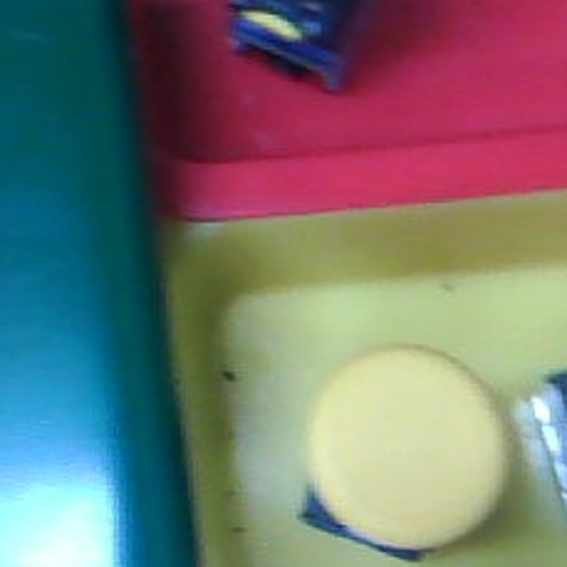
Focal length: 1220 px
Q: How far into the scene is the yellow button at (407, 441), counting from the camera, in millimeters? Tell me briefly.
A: The range from the camera to the yellow button at (407, 441) is 228 mm.
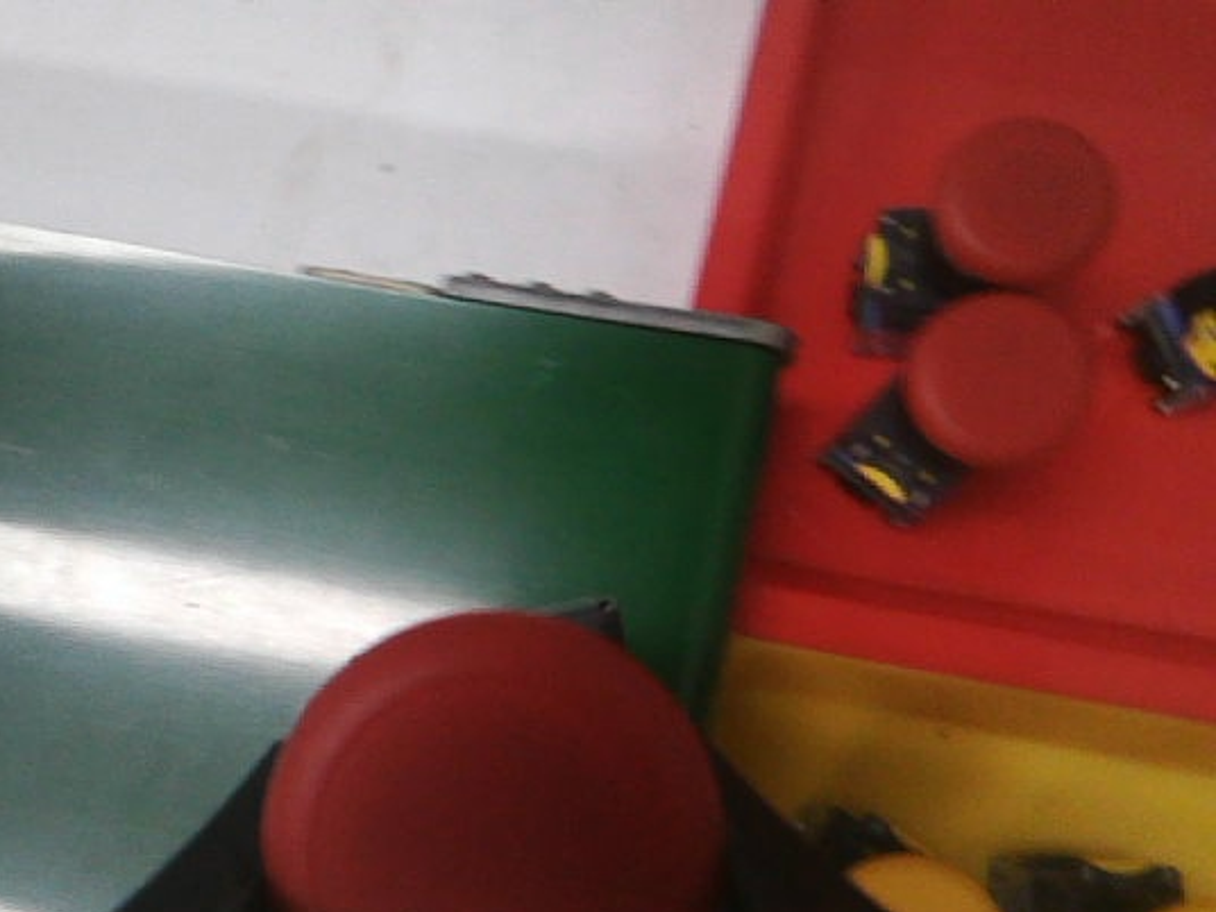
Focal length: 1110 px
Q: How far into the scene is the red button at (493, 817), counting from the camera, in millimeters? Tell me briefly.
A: The range from the camera to the red button at (493, 817) is 86 mm.
